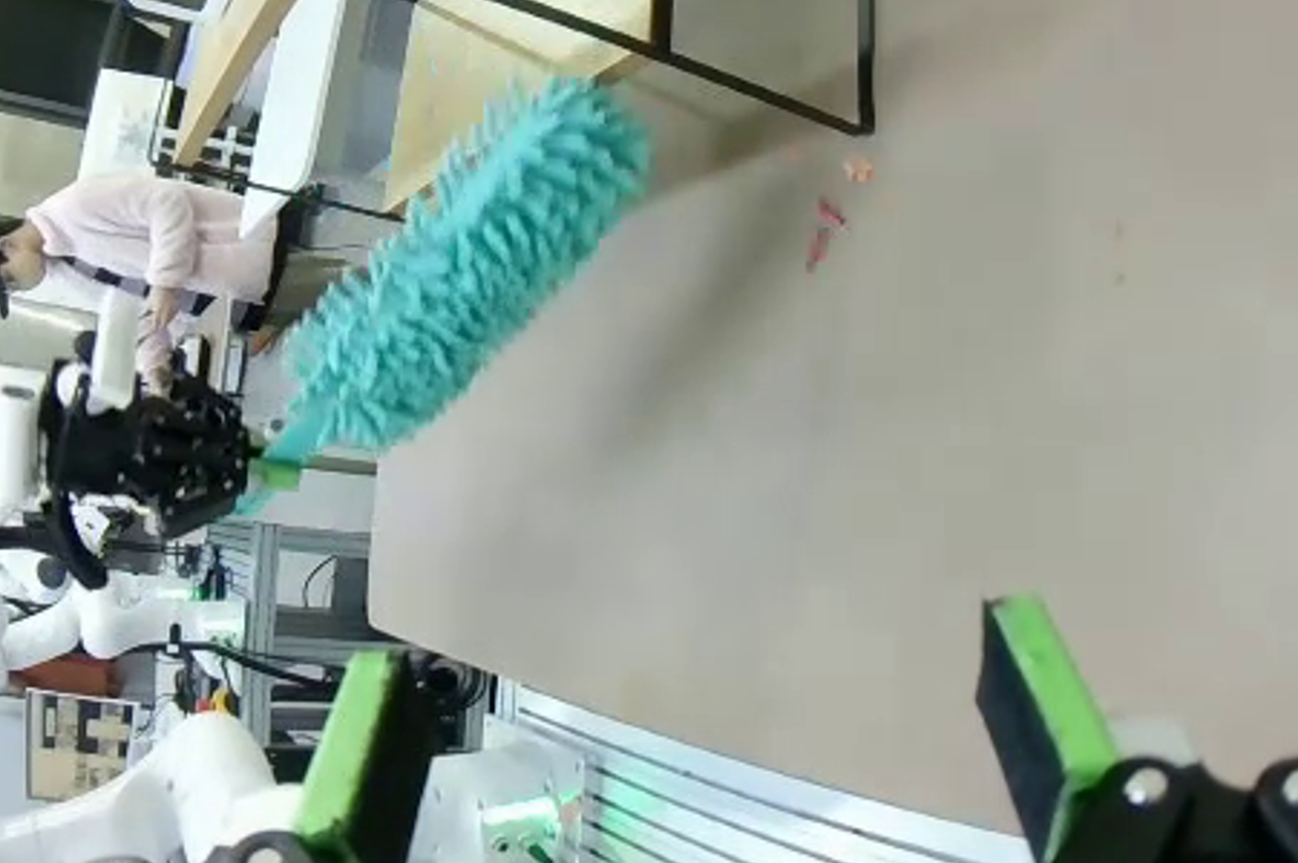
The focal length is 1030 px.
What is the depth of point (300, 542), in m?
2.42
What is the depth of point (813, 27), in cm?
66.1
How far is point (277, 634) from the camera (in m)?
2.31
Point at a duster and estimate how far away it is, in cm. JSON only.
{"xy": [459, 274], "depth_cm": 58.4}
